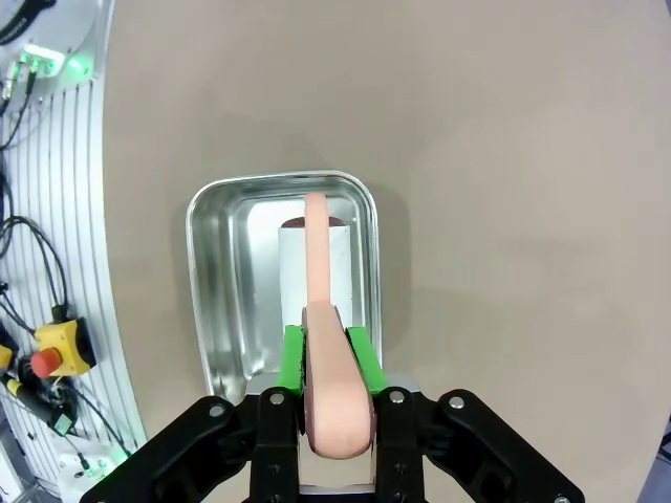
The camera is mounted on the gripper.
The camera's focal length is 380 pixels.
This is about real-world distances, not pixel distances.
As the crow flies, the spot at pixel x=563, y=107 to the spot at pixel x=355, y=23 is 0.19 meters.
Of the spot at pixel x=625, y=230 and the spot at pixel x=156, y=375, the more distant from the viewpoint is the spot at pixel x=156, y=375.
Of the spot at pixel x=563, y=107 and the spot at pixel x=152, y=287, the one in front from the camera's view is the spot at pixel x=563, y=107.
